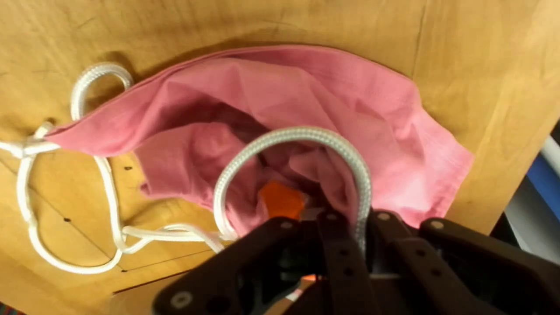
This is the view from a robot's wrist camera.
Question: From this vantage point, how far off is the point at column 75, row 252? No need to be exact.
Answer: 314 millimeters

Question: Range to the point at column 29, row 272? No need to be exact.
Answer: 323 millimeters

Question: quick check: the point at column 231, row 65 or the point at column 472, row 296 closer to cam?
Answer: the point at column 472, row 296

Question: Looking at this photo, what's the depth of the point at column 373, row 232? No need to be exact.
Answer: 125 millimeters

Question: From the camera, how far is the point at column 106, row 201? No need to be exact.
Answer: 275 millimeters

